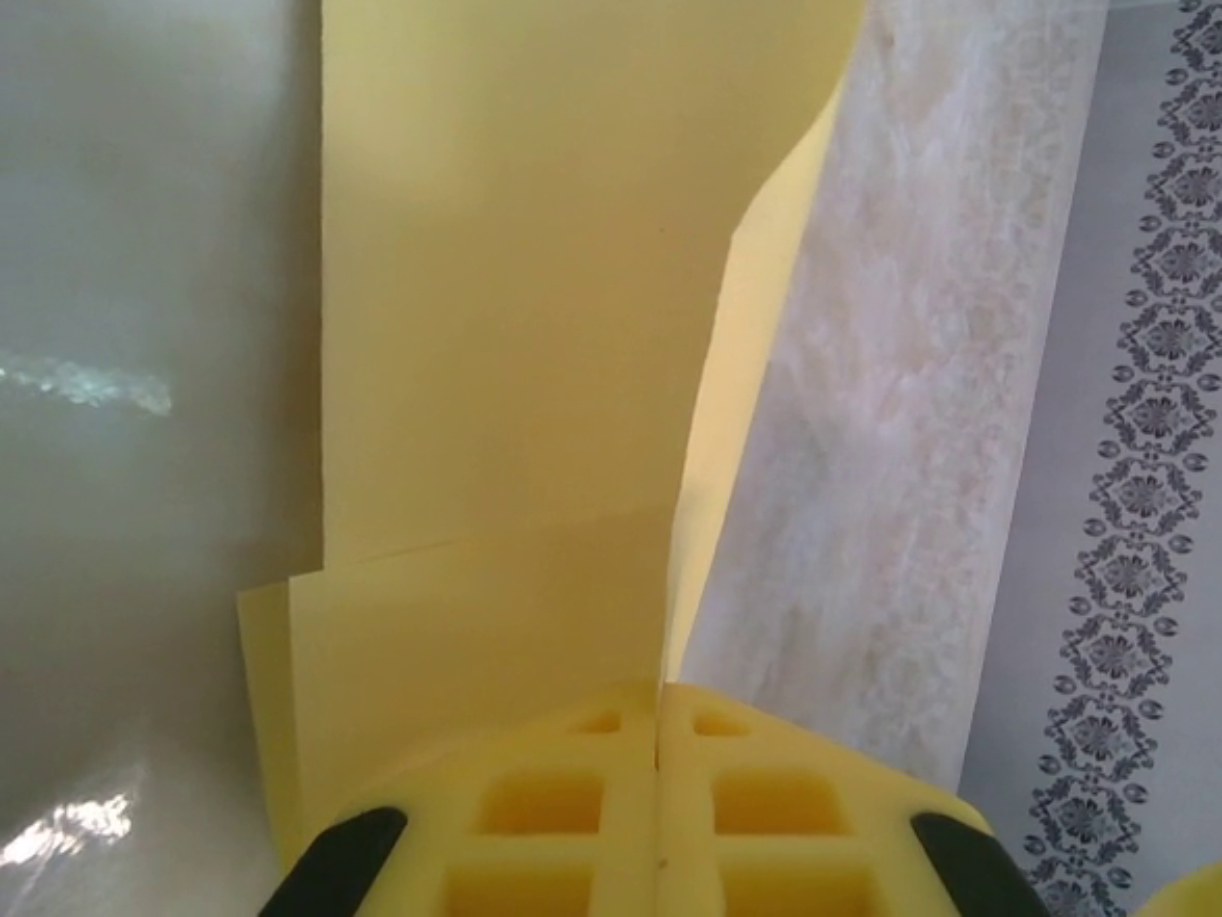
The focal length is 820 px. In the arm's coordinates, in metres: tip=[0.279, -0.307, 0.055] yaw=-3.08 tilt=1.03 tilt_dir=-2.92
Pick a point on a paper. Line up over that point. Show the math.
Paper: at (566, 100)
Going straight down, the gripper lands at: (432, 632)
Offset right in the image ≈ 0.036 m
Offset up in the image ≈ 0.070 m
Image right, in the arm's axes = (cos(yaw), sin(yaw)) = (cos(-3.08), sin(-3.08)) = (-0.998, -0.062)
Image up, in the arm's axes = (-sin(yaw), cos(yaw)) = (0.062, -0.998)
Move = offset right * image right + offset up * image up = 0.036 * (-0.998, -0.062) + 0.070 * (0.062, -0.998) = (-0.032, -0.072) m
Target = tip + move = (0.279, -0.307) + (-0.032, -0.072) = (0.247, -0.379) m
Length of the move = sqrt((-0.032)^2 + (-0.072)^2) = 0.079 m
Already lined up (within 0.02 m)? 0.079 >= 0.02, so no
